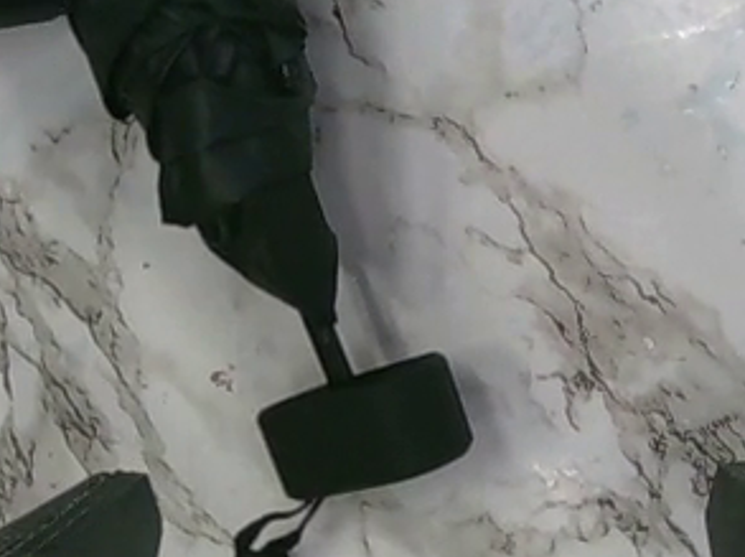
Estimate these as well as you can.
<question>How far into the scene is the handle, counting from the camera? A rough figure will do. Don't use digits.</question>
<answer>twenty-two centimetres</answer>
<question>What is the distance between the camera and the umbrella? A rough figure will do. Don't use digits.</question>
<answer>twenty centimetres</answer>
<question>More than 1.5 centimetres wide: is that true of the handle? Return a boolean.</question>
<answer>true</answer>
